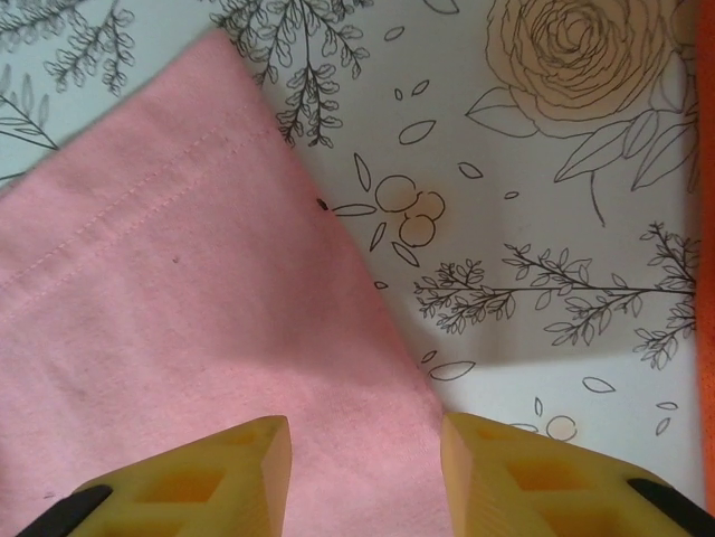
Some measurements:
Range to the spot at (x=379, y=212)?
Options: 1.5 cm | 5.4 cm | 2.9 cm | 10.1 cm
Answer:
10.1 cm
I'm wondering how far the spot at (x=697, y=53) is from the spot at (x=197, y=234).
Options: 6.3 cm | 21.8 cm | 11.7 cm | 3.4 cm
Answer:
11.7 cm
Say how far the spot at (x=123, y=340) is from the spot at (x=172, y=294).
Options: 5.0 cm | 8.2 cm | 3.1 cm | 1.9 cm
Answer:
1.9 cm
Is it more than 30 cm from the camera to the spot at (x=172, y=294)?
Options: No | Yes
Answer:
No
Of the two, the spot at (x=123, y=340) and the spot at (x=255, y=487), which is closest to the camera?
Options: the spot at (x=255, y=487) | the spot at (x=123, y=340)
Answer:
the spot at (x=255, y=487)
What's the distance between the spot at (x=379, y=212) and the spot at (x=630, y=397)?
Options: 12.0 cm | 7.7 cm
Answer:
7.7 cm
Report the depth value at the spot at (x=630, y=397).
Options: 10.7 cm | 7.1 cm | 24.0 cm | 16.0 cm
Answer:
10.7 cm
